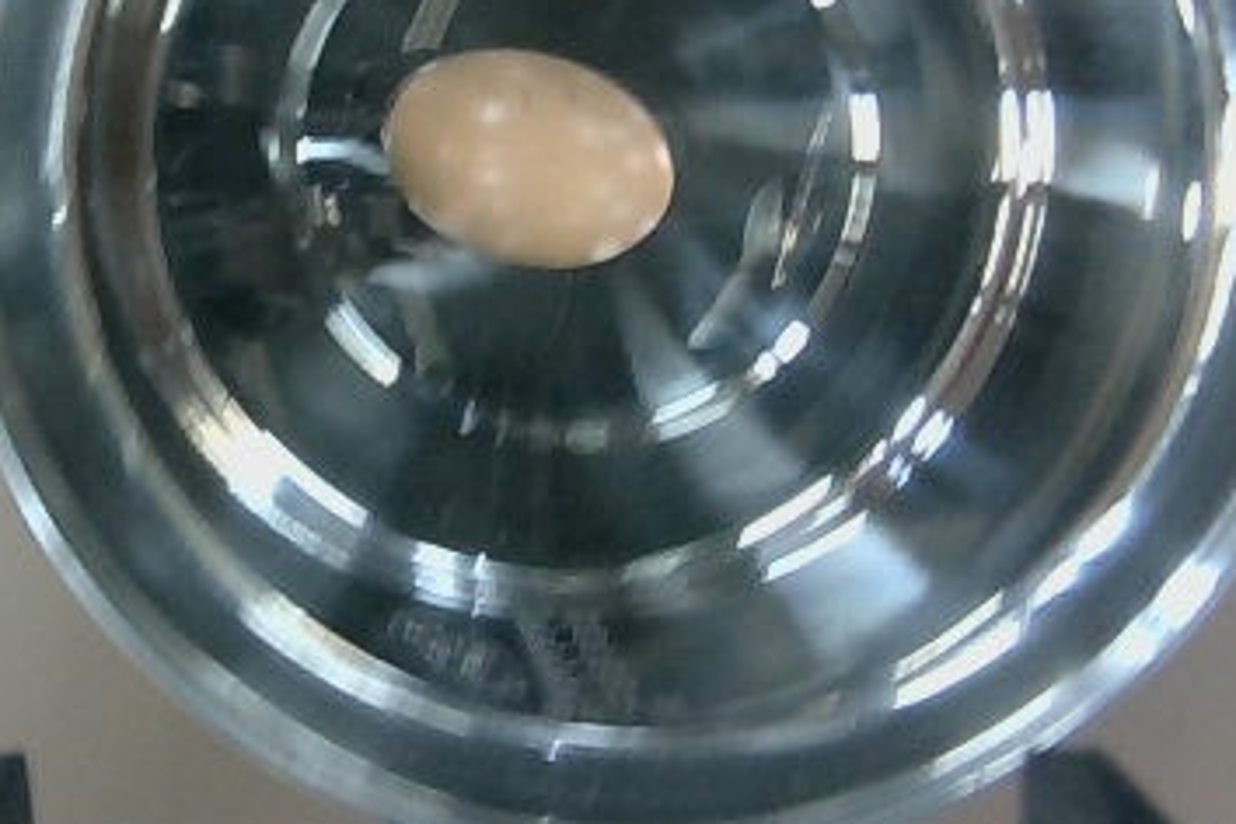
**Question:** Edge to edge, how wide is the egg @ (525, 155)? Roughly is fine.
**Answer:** around 6 cm

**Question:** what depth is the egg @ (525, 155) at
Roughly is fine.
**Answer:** around 32 cm

